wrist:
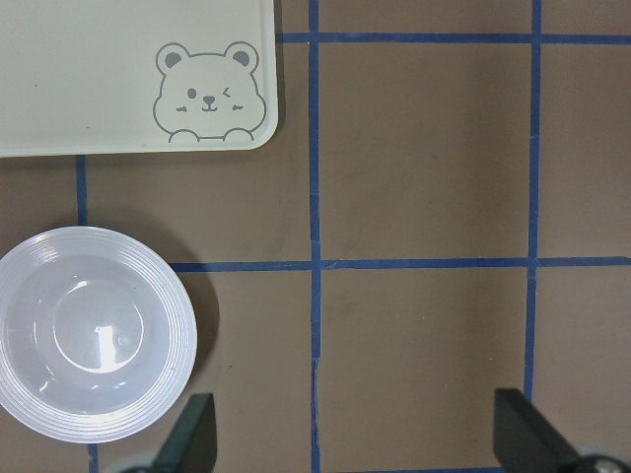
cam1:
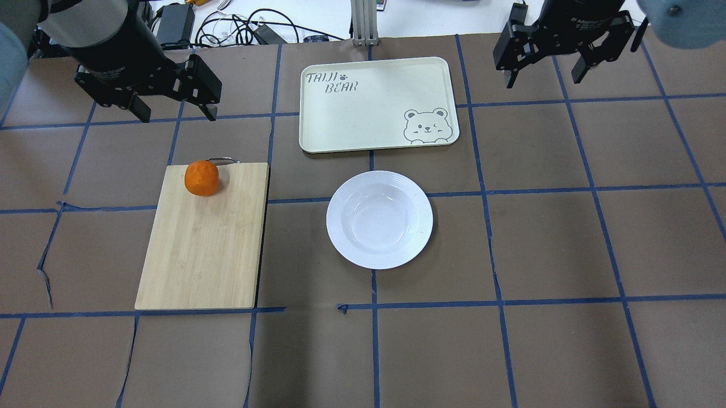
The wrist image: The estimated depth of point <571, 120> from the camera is 49.5 centimeters.
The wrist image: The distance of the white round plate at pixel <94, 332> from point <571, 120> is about 56.0 centimeters.
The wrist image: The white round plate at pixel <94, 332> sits 48.6 centimeters from the camera.
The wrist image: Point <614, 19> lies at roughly 48.8 centimeters from the camera.
